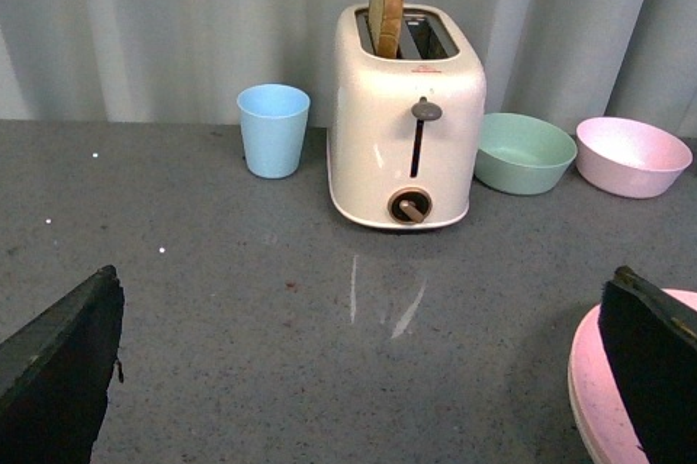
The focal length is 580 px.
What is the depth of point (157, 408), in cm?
39.6
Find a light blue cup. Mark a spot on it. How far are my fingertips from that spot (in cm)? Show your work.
Where the fingertips would meet: pixel (358, 288), depth: about 10.2 cm
Light blue cup: pixel (273, 151), depth: about 62.3 cm
Ahead = object depth - fingertip depth = 62.3 - 10.2 = 52.1 cm
Right of the fingertips: about -4.5 cm
Down from the fingertips: about -3.7 cm
Total distance = sqrt(ahead^2 + right^2 + down^2) = sqrt(52.1^2 + (-4.5)^2 + (-3.7)^2) = 52.4 cm
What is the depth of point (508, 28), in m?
0.683
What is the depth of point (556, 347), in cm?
45.2
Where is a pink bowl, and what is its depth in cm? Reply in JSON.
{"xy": [619, 144], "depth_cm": 70.4}
